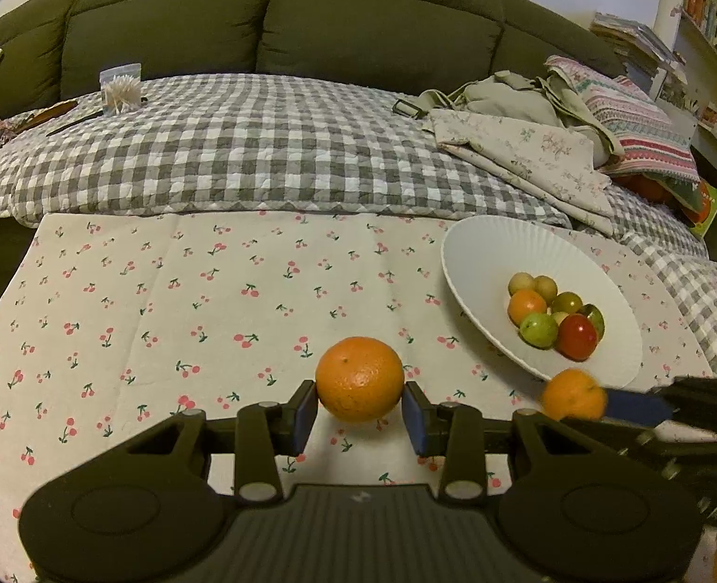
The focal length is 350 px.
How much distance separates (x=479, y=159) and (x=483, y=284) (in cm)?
20.7

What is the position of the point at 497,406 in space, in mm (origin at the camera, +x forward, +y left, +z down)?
(227, -100, 82)

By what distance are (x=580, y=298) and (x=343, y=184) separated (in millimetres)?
277

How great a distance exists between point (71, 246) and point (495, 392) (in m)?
0.420

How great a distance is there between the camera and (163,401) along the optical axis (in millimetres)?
191

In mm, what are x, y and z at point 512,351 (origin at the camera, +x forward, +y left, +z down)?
(229, -109, 42)

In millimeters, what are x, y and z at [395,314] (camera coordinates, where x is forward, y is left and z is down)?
(272, -29, 18)

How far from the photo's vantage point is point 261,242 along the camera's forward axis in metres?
0.316

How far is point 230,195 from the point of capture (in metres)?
0.331

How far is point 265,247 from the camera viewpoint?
0.308 metres

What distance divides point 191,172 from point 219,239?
0.087 meters

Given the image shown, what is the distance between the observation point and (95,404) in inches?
6.88

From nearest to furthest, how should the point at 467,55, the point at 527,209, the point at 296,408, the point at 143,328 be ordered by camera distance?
the point at 296,408
the point at 143,328
the point at 527,209
the point at 467,55

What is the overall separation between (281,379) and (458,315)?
156mm

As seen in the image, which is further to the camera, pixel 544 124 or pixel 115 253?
pixel 544 124

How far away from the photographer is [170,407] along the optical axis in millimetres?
189

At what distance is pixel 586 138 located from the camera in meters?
0.490

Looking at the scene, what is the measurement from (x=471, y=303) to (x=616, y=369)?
14.2 centimetres

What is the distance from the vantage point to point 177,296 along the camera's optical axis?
25.4 cm

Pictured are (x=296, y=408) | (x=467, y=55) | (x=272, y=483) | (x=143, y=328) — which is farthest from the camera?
(x=467, y=55)

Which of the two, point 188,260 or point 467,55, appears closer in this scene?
point 188,260

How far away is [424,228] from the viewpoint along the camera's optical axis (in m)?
0.365

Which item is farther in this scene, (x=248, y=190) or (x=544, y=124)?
(x=544, y=124)
